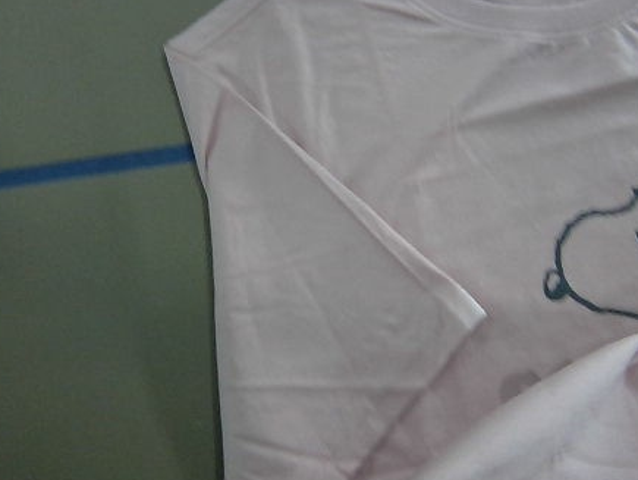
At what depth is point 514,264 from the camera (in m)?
0.356

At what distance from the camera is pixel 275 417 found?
1.124 ft

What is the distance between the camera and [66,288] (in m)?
0.356

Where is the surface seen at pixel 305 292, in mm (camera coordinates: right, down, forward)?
(-7, 27, 354)

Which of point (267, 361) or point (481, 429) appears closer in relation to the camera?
point (481, 429)

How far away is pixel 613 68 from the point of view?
0.377 metres

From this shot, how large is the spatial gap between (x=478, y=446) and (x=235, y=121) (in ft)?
0.683

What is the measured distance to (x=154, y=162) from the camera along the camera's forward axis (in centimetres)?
36.7

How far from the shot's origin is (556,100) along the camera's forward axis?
373 mm

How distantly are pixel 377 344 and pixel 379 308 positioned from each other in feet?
0.059

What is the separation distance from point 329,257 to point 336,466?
0.104m

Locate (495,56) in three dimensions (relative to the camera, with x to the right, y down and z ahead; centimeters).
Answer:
(9.8, -10.3, 37.8)

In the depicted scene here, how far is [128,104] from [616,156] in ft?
0.877

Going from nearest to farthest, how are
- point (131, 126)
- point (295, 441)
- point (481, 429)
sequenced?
point (481, 429) < point (295, 441) < point (131, 126)

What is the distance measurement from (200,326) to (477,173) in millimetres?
167

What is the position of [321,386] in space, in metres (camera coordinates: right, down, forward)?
(0.002, 0.074, 0.346)

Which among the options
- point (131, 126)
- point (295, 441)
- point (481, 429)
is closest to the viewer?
point (481, 429)

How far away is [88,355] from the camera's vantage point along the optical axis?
349mm

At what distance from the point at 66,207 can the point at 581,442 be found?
27.7 centimetres

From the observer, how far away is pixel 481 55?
1.239 ft

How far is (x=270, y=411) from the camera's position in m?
0.343

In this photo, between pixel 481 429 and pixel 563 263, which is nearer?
pixel 481 429

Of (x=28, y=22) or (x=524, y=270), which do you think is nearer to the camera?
(x=524, y=270)
